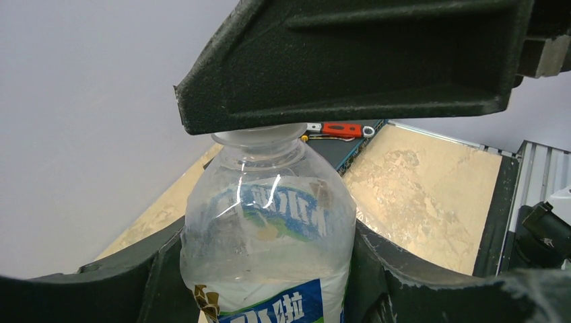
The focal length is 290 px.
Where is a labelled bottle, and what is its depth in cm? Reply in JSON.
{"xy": [269, 229], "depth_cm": 9.2}
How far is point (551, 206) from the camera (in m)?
0.42
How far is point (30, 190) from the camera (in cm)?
52.1
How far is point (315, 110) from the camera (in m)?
0.07
